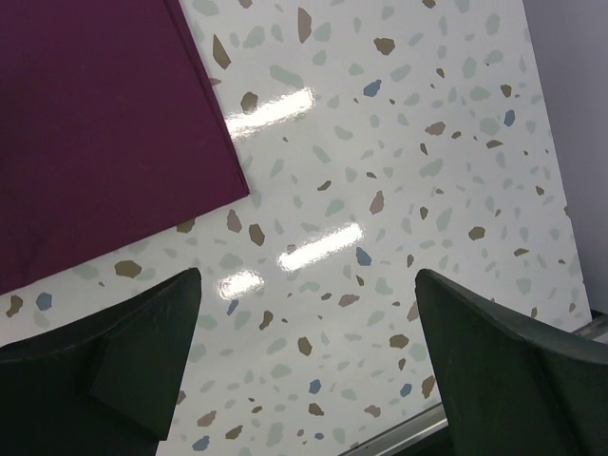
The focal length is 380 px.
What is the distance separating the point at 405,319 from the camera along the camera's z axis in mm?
380

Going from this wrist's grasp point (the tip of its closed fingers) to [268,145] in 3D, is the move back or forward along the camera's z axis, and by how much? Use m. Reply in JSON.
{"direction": "forward", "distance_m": 0.174}

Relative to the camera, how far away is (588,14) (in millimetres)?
332

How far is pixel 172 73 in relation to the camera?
29.6cm

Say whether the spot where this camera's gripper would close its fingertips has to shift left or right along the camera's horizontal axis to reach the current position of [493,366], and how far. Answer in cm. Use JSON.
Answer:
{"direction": "right", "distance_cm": 4.4}

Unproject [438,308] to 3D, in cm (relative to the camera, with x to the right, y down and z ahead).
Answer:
(4.2, 2.5, 12.5)

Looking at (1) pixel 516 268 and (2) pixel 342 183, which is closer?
(2) pixel 342 183

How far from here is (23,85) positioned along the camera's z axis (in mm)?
276

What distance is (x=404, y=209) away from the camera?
0.36 metres

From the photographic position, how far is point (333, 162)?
0.34 metres

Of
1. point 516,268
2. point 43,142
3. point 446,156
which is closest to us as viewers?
point 43,142

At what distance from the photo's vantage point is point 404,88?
34.0 cm

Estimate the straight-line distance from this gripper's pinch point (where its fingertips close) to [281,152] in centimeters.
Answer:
20.0

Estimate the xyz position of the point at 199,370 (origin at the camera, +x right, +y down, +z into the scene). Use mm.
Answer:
(-103, 126, 342)

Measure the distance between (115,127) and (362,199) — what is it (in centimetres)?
21.7

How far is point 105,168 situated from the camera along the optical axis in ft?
0.97

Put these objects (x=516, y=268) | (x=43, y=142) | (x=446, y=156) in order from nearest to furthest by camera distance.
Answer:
(x=43, y=142) → (x=446, y=156) → (x=516, y=268)

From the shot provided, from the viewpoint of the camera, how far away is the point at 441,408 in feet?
1.34

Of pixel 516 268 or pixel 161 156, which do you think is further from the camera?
pixel 516 268

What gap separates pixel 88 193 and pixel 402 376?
342 mm

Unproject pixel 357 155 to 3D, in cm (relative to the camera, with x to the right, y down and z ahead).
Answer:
(4.2, -7.2, 34.1)

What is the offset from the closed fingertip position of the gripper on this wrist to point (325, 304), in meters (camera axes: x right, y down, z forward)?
(0.015, 0.050, 0.209)

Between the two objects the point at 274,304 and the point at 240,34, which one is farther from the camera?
the point at 274,304

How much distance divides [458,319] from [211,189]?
25.2 centimetres

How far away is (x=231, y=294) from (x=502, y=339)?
0.921 feet

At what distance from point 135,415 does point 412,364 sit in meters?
0.34

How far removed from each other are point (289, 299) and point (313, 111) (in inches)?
6.75
